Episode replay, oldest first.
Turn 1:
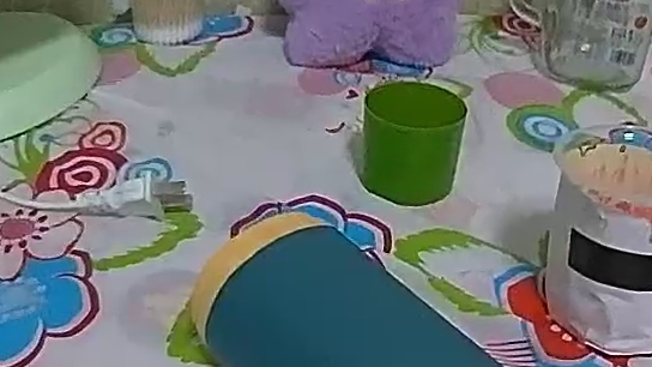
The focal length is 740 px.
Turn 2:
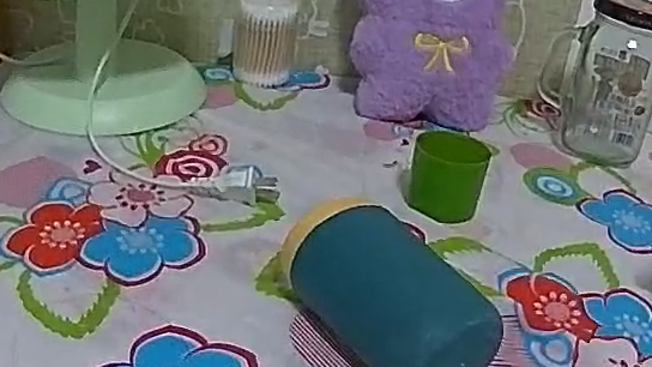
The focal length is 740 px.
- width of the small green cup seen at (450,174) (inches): 2.0
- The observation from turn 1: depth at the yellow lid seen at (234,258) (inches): 9.9
